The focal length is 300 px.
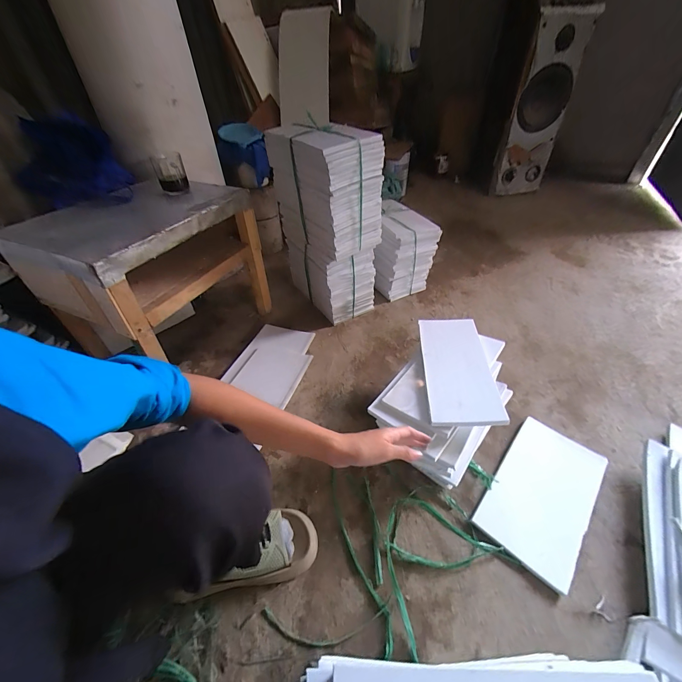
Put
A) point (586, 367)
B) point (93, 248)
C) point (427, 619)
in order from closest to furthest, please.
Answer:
point (427, 619) → point (93, 248) → point (586, 367)

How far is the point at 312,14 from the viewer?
46.45 inches

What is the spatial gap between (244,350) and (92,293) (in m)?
0.385

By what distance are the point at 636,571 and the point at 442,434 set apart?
1.217 ft

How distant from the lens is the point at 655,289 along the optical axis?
1070mm

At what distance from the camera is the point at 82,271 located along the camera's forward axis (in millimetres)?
530

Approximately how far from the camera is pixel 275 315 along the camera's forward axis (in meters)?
1.003

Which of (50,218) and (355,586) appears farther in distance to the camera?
(50,218)

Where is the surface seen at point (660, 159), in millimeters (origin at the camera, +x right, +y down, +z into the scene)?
(1869, -1060, 1785)

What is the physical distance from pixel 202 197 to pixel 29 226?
34.6 cm

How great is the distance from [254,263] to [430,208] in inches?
44.40

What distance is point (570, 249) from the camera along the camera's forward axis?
127.7cm

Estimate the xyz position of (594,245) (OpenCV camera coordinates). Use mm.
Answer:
(1081, -409, 1303)

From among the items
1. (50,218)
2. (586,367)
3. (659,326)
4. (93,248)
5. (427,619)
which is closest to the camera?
(427,619)

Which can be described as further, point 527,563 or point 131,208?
point 131,208

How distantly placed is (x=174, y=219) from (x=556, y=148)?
232.2 cm

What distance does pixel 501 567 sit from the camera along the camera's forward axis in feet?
1.644

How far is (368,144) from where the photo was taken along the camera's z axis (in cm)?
66.6

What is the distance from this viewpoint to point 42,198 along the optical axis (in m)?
0.812

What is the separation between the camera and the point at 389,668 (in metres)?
0.287

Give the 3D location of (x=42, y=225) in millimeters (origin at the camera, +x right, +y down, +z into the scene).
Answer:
(-624, -240, 637)

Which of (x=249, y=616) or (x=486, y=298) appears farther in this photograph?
(x=486, y=298)

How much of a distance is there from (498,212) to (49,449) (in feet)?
5.967
